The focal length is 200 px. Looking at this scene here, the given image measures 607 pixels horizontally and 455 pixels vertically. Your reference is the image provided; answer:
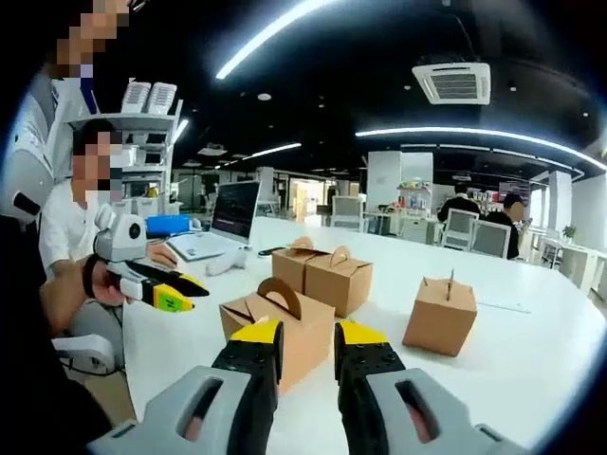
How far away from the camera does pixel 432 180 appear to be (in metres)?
3.362

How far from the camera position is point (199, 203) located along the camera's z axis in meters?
5.097

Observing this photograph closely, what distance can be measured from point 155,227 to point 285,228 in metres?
0.787

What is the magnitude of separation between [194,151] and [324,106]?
153.06 inches

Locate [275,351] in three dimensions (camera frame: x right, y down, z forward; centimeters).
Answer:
(-1.5, 5.5, 7.8)

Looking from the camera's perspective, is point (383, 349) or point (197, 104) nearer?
point (383, 349)

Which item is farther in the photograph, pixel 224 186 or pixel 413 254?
pixel 224 186

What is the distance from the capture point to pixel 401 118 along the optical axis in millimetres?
2983

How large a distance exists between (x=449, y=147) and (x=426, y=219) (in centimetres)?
267.1

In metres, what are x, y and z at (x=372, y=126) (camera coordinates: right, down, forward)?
(1.328, -2.131, 3.601)

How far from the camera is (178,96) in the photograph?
229.7 cm

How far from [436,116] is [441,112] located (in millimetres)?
177

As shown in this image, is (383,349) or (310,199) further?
(310,199)

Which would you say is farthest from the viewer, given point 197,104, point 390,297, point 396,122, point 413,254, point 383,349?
point 396,122

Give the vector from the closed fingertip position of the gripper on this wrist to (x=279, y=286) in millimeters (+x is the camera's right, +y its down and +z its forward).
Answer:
(-42, 6, 80)

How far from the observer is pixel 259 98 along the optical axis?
2.809 meters

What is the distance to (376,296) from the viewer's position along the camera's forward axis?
40.9cm

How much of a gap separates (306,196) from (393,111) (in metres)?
3.180

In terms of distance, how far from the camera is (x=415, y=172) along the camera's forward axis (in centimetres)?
359.3

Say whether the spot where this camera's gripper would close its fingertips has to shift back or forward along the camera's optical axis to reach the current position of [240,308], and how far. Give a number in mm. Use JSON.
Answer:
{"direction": "forward", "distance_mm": 73}

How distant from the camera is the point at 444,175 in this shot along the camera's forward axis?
4582mm

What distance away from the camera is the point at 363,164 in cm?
526.2

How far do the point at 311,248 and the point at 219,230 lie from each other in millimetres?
582

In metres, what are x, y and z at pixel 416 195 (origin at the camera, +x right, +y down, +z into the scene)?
(2.160, -0.669, 3.523)

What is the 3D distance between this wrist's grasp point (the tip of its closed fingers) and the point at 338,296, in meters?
0.215

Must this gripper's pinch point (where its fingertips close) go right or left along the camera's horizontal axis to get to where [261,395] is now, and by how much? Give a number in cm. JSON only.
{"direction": "left", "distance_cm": 2.7}

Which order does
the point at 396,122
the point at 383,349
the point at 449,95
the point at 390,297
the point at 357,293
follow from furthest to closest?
the point at 396,122
the point at 449,95
the point at 390,297
the point at 357,293
the point at 383,349
